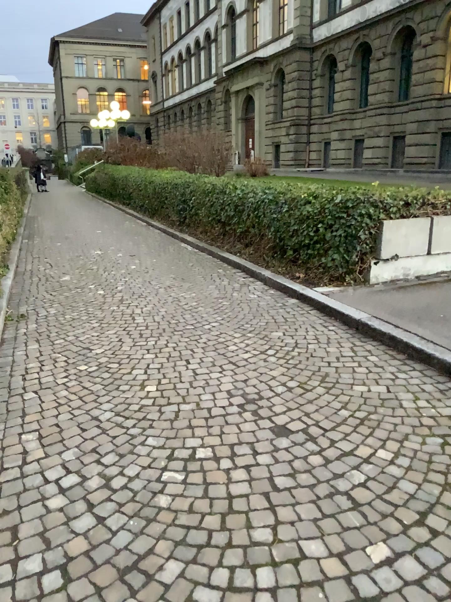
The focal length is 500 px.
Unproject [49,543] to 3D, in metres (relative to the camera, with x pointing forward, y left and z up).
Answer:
(2.01, 0.71, -1.01)

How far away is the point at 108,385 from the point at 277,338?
153 centimetres

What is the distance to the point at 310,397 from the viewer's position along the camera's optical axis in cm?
318

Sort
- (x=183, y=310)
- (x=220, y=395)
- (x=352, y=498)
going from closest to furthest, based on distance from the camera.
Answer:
(x=352, y=498)
(x=220, y=395)
(x=183, y=310)

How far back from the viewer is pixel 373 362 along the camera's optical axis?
370 cm

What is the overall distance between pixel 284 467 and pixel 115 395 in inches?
51.4

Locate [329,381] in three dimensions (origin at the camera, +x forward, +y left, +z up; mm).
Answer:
(3414, -717, -595)

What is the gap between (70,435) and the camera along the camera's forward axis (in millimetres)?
2789

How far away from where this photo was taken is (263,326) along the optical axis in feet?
14.9

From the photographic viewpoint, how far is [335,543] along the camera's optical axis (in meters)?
1.96

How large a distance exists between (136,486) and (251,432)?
2.41ft

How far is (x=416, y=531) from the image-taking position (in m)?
2.01

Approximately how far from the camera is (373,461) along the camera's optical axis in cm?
248

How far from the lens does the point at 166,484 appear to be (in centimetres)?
234

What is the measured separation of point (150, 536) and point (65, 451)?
0.83 meters

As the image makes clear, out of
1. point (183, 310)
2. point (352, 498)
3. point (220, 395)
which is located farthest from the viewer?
point (183, 310)

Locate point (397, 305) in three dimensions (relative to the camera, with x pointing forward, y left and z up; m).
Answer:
(4.62, -1.60, -0.11)

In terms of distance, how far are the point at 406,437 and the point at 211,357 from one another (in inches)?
63.7

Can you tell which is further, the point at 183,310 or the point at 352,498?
the point at 183,310

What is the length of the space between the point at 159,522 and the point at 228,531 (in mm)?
296

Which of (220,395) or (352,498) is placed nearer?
(352,498)

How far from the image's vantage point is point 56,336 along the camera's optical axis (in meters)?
4.39
